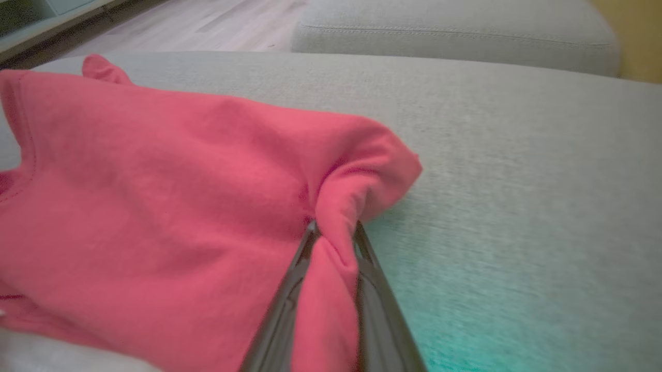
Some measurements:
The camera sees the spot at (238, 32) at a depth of one hundred forty centimetres.
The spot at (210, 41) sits one hundred thirty-five centimetres from the camera.
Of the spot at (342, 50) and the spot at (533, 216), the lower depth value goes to the spot at (533, 216).
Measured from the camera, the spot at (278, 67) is twenty-four centimetres away.
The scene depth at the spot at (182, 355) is eight centimetres.
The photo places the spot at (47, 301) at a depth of eight centimetres.
